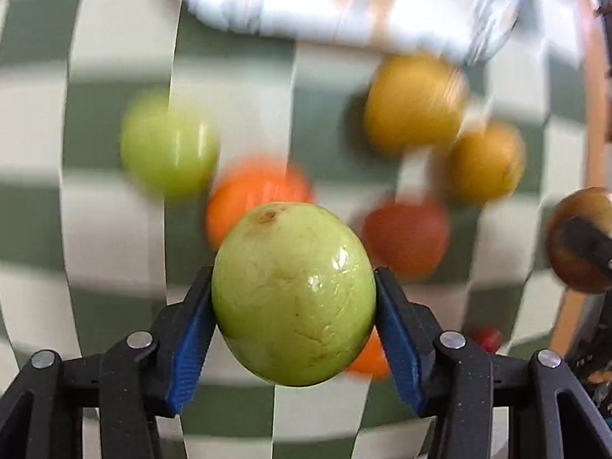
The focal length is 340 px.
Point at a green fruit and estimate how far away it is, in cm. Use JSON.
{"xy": [292, 289], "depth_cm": 9.3}
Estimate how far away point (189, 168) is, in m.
0.185
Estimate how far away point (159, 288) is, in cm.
22.6
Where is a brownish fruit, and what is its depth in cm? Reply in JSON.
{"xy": [404, 236], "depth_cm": 19.8}
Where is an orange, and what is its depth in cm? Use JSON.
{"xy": [258, 180], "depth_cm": 19.0}
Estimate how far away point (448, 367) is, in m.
0.071
